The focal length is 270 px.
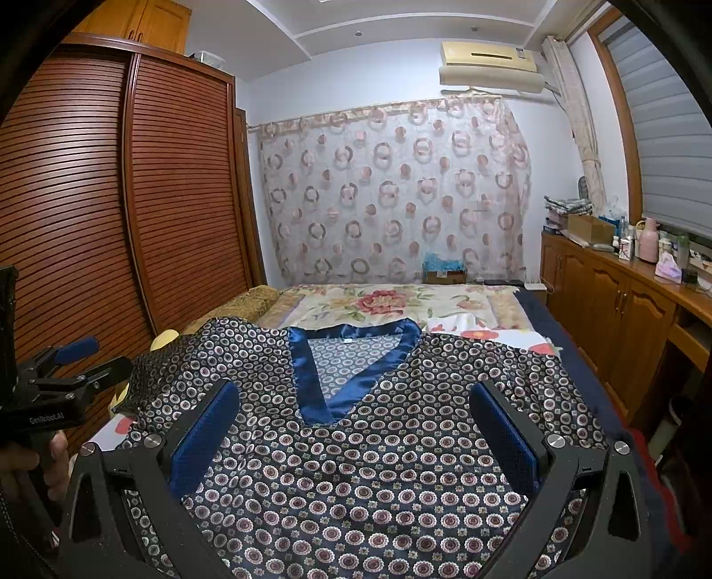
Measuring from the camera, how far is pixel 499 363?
338 millimetres

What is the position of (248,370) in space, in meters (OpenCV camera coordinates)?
(-0.172, 0.107, 0.408)

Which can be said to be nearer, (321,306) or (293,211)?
(321,306)

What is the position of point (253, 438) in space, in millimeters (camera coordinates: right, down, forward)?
(-117, 155, 275)

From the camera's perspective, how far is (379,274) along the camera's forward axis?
84.97 inches

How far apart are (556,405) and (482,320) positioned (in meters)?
0.826

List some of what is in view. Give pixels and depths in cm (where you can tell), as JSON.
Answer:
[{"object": "floral sheet", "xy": [392, 303], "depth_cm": 126.7}, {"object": "cluttered wooden cabinet", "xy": [623, 303]}, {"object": "blue V-neck band", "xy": [321, 392]}]

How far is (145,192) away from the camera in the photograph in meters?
0.719

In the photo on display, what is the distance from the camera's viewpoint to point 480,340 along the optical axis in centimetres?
40.8

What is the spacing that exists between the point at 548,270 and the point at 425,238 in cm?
99.7

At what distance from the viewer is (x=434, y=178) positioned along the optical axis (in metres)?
1.823

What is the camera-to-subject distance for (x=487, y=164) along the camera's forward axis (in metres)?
1.666

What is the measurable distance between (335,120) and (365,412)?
7.013 ft

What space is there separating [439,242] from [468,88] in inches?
49.93

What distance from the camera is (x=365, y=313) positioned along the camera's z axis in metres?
1.174

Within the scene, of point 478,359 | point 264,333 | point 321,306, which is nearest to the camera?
point 478,359

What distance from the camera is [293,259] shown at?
2.285m
